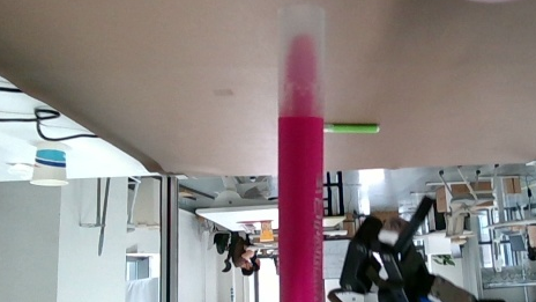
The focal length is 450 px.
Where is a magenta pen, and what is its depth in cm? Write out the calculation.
Position in the image: (300, 210)
Edges: (278, 206), (322, 206)
Span in pixels = 322 - 278 = 44 px
True span ≈ 1.4 cm
Distance from the camera = focal length × true span / span in pixels = 450 × 1.4 / 44 = 14.3 cm
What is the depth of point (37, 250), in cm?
239.7
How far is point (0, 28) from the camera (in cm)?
47.4
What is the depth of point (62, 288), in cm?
242.3
